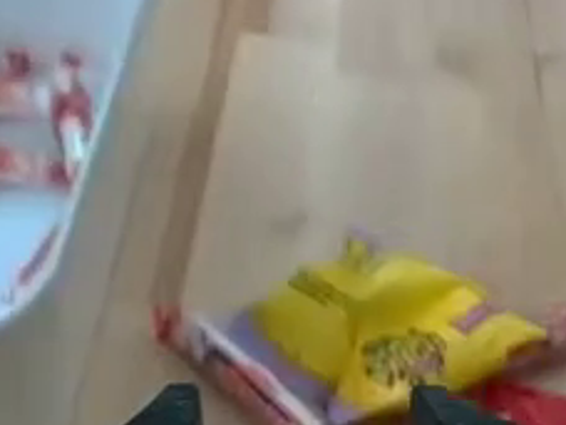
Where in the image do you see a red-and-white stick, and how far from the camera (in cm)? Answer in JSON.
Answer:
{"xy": [254, 393], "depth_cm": 22.3}

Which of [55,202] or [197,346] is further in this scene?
[55,202]

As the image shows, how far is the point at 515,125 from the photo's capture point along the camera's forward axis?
337 mm

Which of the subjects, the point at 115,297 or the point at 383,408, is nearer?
the point at 383,408

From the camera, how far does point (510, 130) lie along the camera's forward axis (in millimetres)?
335

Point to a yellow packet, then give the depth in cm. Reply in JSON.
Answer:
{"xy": [390, 331], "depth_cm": 22.9}

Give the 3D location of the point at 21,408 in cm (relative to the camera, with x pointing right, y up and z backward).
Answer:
(-5.9, -4.4, -17.5)

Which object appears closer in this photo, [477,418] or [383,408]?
[477,418]

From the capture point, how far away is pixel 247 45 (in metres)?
0.356

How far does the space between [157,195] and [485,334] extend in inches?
4.92

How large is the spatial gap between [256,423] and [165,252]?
7.1 centimetres

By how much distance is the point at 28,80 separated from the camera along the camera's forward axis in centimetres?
31.1

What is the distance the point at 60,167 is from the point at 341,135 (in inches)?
4.33

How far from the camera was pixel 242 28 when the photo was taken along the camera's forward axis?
0.365 metres

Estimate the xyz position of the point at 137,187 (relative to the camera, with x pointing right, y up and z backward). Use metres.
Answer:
(-0.053, 0.009, -0.289)

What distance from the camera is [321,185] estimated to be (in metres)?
0.300

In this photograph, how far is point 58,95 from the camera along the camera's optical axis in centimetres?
28.6

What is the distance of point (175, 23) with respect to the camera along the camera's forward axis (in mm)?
362

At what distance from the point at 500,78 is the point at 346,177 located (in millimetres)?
100
